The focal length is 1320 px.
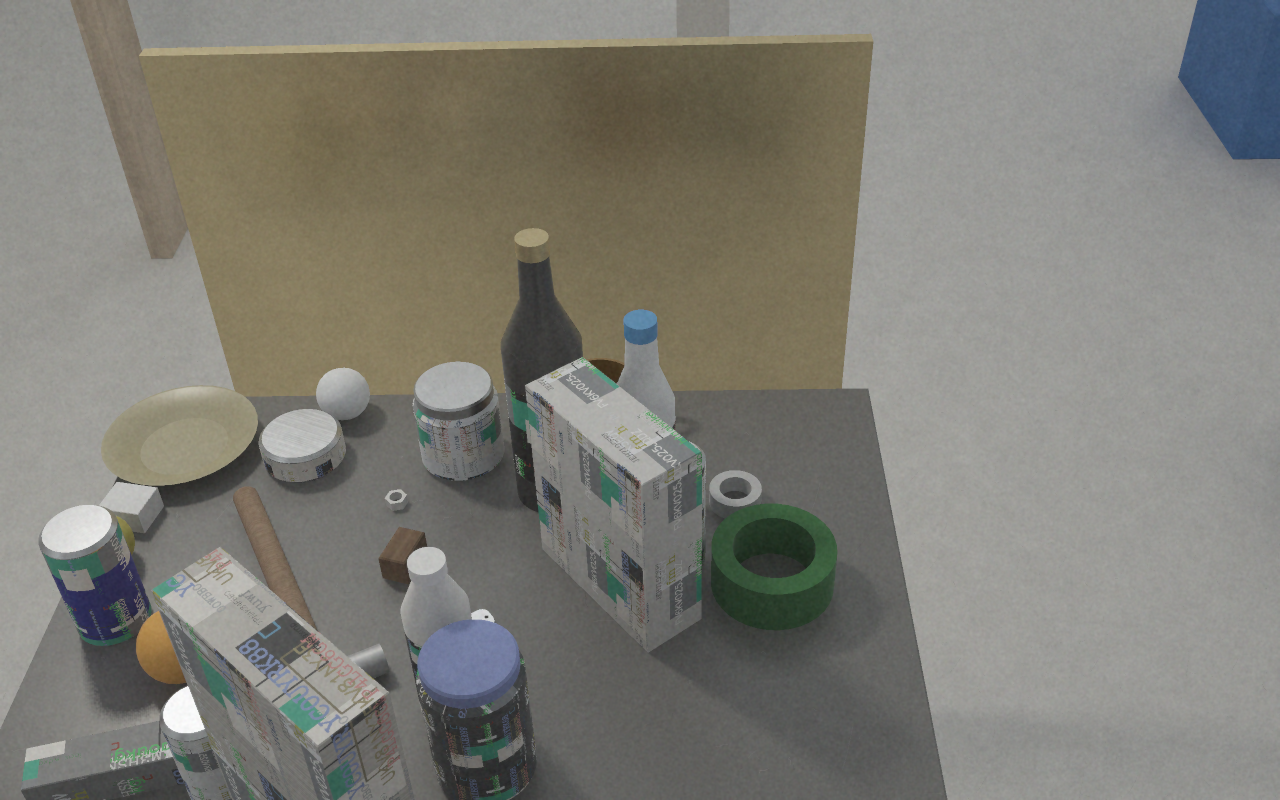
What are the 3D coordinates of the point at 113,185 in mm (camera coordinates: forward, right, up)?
(3623, -1445, 589)

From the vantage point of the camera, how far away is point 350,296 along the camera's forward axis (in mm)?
1681

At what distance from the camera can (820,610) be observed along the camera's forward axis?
120.1 centimetres

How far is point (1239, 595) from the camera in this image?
7.813 feet

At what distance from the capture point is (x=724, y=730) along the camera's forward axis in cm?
111.1

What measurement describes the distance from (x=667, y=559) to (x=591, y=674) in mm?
131

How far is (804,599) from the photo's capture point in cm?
117.4

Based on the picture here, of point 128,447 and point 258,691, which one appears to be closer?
point 258,691

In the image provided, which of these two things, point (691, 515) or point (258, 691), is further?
point (691, 515)

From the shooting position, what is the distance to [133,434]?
55.57 inches

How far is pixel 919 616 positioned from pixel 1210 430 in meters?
0.835

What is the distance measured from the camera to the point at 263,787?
2.992 ft

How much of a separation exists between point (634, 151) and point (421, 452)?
44.8 centimetres

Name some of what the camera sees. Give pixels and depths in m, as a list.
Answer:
- jar (477, 711): 0.981 m
- box (618, 501): 1.094 m

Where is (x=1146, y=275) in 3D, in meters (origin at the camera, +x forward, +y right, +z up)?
(3.162, 1.213, 0.298)

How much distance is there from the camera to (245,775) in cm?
93.4

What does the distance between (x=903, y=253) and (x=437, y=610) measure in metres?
2.426

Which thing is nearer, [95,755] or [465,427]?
[95,755]
